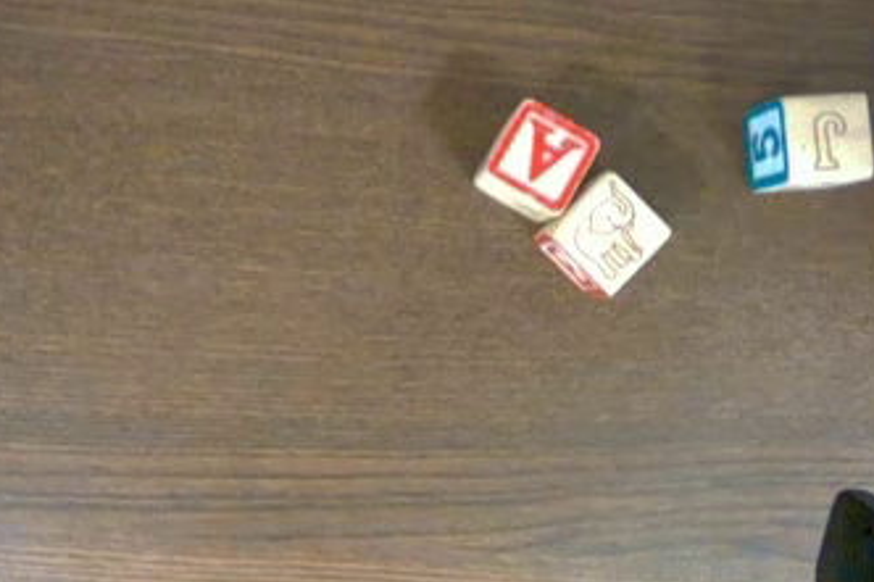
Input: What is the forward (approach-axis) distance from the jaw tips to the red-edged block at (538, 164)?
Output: 7.8 inches
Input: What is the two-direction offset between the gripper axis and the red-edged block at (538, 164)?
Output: 1.7 inches right, 1.2 inches down
